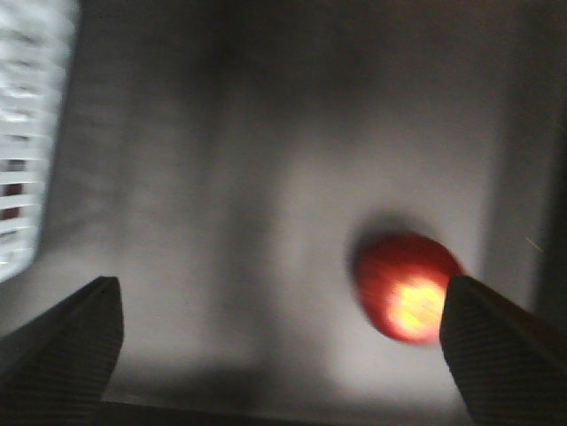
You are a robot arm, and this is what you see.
A crop window starts centred on the image; to move it farther from the apple, should it slide left or right?
left
Which way, right or left, is the correct direction to pan the camera to centre the basket @ (27, 132)?
left
Is the apple in the direction the gripper goes when it moves left in the camera image?
no
